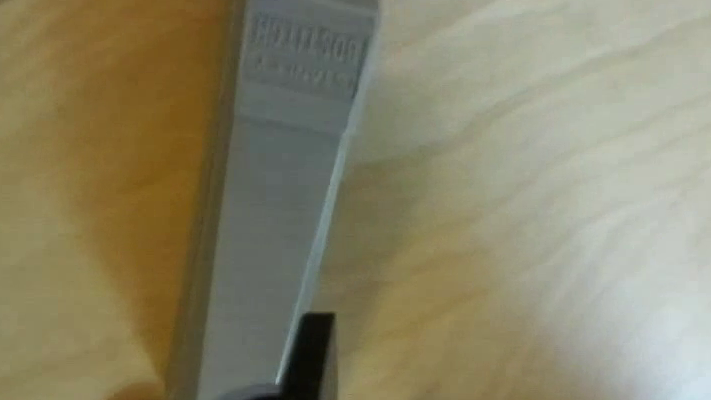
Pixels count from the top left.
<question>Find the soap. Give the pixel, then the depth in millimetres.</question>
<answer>No soap in view</answer>
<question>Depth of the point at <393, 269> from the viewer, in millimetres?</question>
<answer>247</answer>
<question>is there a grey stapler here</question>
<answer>Yes</answer>
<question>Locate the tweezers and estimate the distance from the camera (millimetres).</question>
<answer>Not found</answer>
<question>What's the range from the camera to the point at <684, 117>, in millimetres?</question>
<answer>252</answer>
